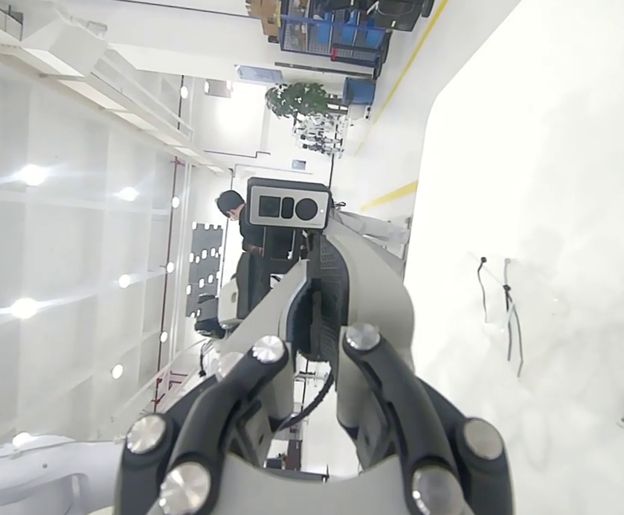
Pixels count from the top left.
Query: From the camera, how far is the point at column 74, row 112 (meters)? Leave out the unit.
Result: 5.004
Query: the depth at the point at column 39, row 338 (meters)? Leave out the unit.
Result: 4.528
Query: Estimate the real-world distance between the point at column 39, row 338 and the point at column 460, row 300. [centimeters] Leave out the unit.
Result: 575.4
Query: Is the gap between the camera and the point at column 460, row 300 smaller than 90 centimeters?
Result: Yes
